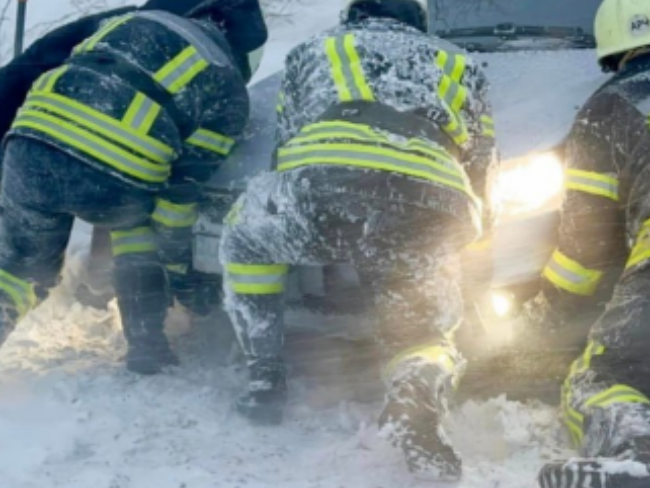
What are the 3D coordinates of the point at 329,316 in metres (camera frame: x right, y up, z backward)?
(0.01, -0.24, -3.66)

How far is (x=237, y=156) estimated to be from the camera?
394 centimetres

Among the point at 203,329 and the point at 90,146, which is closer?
the point at 90,146

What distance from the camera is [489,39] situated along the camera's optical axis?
4.32 meters

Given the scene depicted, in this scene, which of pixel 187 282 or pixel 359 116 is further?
pixel 187 282

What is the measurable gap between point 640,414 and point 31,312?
2.58m

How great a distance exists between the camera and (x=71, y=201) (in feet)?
12.3

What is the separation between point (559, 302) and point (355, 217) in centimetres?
75

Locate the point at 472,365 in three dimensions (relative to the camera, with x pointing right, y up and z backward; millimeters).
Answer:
(502, -414, -3715)

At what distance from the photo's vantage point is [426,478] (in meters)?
3.07

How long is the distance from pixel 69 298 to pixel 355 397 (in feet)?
5.06

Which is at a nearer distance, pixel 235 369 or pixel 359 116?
pixel 359 116

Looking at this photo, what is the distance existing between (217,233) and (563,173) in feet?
3.87

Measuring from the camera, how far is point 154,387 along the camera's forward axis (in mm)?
3882

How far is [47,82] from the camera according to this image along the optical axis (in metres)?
3.78

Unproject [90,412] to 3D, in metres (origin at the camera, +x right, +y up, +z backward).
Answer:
(-0.75, -0.54, -3.64)

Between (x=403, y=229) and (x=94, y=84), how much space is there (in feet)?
3.95

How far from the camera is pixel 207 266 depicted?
150 inches

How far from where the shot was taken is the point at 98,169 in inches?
145

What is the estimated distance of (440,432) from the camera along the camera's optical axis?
310cm

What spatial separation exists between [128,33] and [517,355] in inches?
67.5
